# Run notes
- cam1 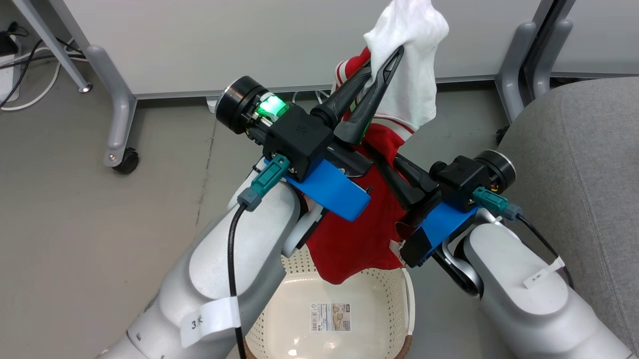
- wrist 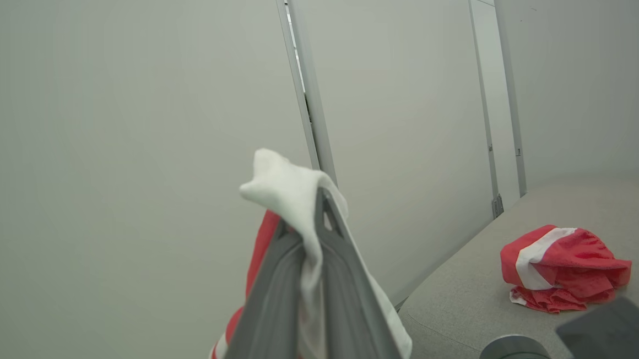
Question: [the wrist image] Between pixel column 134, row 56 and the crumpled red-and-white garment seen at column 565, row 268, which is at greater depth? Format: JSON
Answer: {"estimate": "pixel column 134, row 56"}

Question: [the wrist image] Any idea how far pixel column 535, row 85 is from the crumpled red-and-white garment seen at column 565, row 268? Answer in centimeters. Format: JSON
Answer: {"estimate_cm": 103.8}

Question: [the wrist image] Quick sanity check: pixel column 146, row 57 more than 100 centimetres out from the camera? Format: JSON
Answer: {"estimate": false}

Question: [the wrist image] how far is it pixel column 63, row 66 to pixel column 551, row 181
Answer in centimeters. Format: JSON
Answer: {"estimate_cm": 156.2}

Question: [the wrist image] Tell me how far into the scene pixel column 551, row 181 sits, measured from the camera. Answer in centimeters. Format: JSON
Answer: {"estimate_cm": 109.8}

